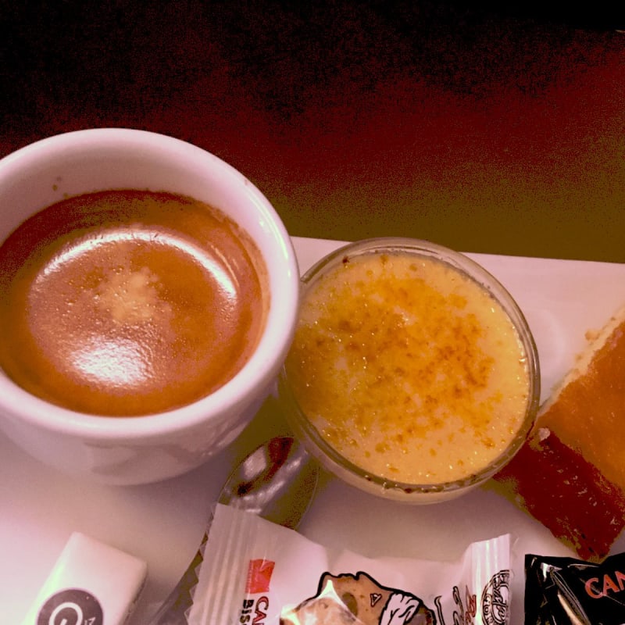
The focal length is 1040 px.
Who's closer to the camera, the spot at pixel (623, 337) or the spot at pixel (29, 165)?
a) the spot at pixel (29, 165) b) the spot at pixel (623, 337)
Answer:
a
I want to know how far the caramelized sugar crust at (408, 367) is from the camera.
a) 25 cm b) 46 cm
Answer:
a
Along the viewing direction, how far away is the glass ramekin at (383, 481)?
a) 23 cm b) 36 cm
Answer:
a
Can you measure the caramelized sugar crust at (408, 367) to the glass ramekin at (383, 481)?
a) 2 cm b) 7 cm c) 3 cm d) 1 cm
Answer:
c
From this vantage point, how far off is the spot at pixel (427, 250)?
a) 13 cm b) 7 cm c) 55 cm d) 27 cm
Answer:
d
